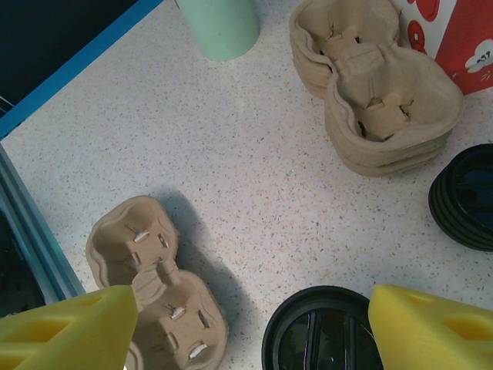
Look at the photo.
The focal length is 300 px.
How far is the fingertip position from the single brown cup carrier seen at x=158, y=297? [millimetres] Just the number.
245
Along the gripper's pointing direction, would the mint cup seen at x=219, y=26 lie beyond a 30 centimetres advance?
Yes
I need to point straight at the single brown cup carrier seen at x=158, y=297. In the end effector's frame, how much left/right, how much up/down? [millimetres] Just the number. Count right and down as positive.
(-93, 163)
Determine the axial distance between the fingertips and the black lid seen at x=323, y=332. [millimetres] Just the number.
61
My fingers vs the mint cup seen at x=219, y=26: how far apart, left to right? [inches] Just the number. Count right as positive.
-1.7
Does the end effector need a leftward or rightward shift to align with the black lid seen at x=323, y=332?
right
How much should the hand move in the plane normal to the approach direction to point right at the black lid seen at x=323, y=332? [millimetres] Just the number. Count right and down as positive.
(46, 92)
